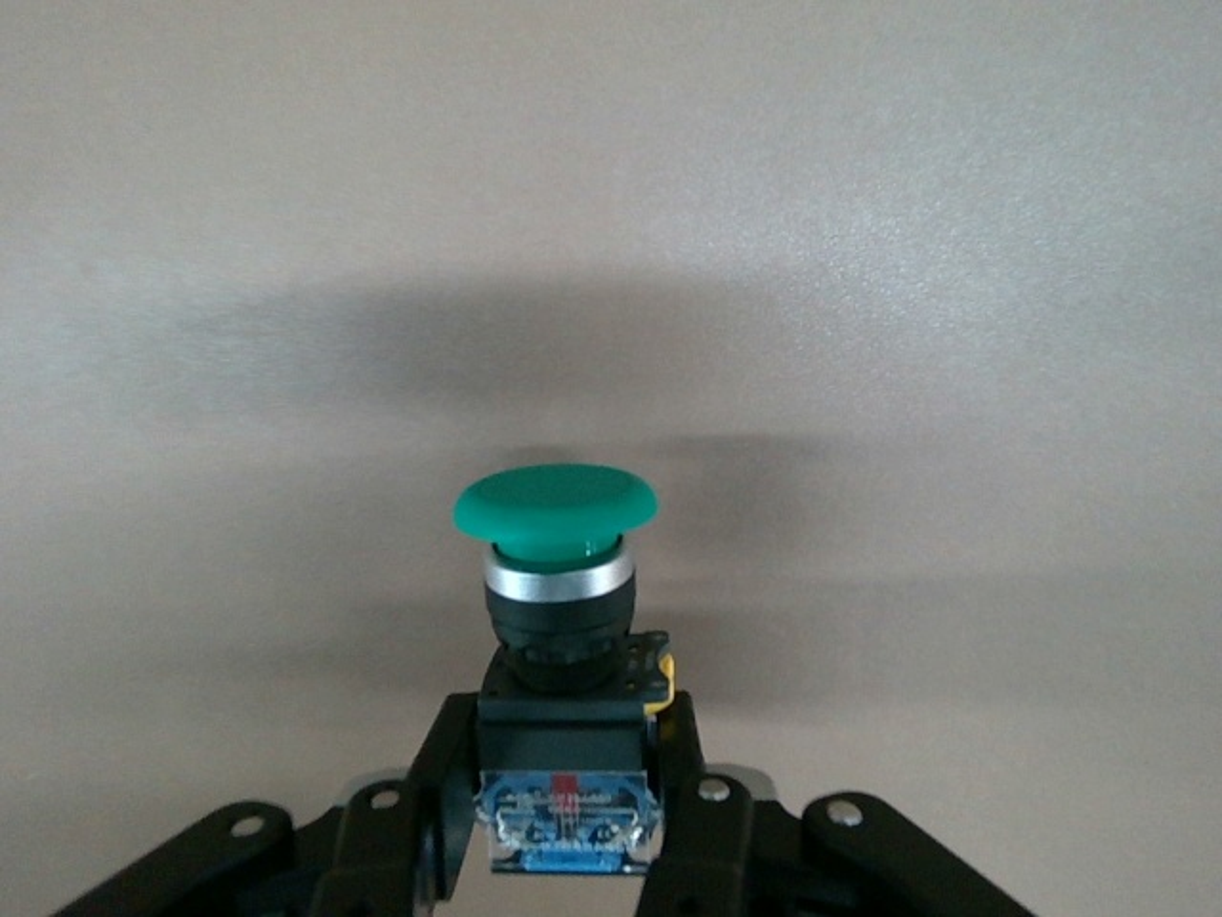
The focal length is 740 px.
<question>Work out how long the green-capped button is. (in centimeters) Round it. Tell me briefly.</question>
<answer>4 centimetres.</answer>
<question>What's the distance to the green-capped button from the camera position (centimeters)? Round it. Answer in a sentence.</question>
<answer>The green-capped button sits about 14 centimetres away.</answer>
